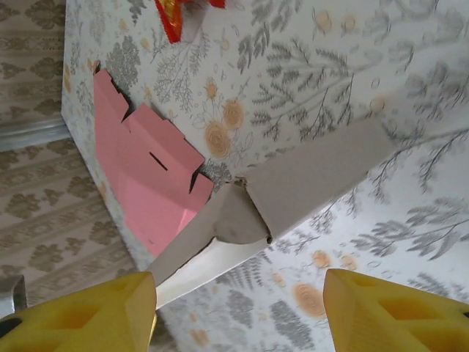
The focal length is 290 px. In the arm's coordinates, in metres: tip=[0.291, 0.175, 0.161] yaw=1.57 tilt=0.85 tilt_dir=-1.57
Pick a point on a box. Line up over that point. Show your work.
Box: pixel (293, 191)
Where the gripper would land: (410, 163)
Error right in the picture ~ -0.011 m
Error up in the picture ~ 0.016 m (as if seen from straight overhead; perspective puts the point's pixel below the landing spot)
Picture right, in the arm's axes = (cos(yaw), sin(yaw)) = (cos(1.57), sin(1.57)) = (0.001, 1.000)
Picture up, in the arm's axes = (-sin(yaw), cos(yaw)) = (-1.000, 0.001)
Move = error right * picture right + error up * picture up = -0.011 * (0.001, 1.000) + 0.016 * (-1.000, 0.001) = (-0.016, -0.011) m
Goal = tip + move = (0.291, 0.175) + (-0.016, -0.011) = (0.275, 0.164) m
Length of the move = sqrt((-0.016)**2 + (-0.011)**2) = 0.019 m
Already lined up (within 0.02 m)? 0.019 < 0.02, so yes
